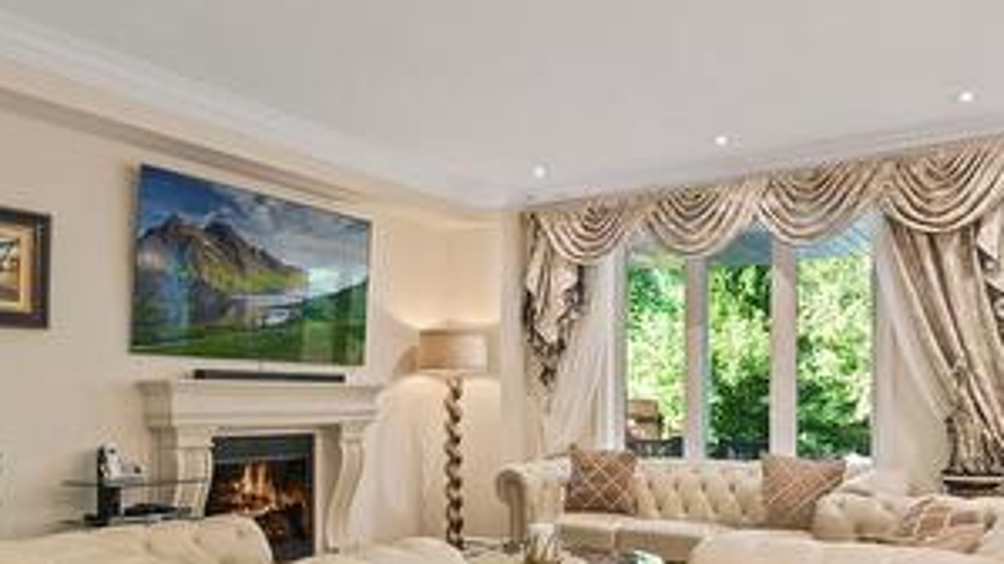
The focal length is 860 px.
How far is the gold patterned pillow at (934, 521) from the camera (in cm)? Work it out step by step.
Edges: (897, 518), (988, 529)
True size ≈ 33.8 cm
Apparent size = √((988 − 897)² + (529 − 518)²) = 92 px
Distance = focal length × true size / apparent size = 860 × 33.8 / 92 = 316.0 cm
